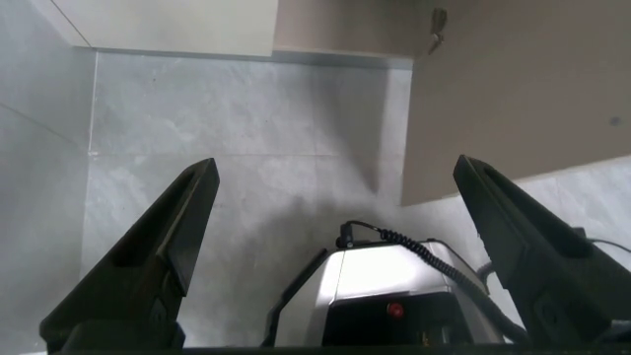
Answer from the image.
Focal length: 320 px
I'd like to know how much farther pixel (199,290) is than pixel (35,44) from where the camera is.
19.6 centimeters.

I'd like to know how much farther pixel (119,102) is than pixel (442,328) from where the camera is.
19.2 centimeters.

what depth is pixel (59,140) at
65.4 centimeters or so.

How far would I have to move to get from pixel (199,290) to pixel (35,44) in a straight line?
~59.8 centimeters

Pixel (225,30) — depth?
About 67.9 centimeters.

